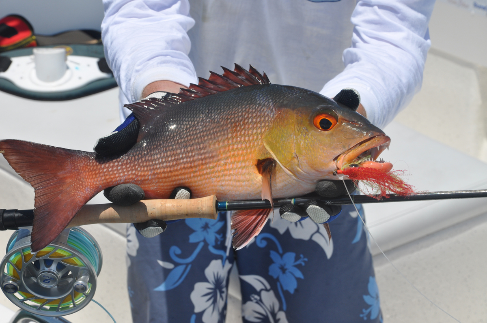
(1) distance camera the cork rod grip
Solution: 64.4 cm.
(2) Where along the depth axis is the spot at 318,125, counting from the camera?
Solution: 60.4 cm.
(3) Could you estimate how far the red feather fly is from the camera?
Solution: 60.2 cm.
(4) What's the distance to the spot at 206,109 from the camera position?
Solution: 64.3 cm.
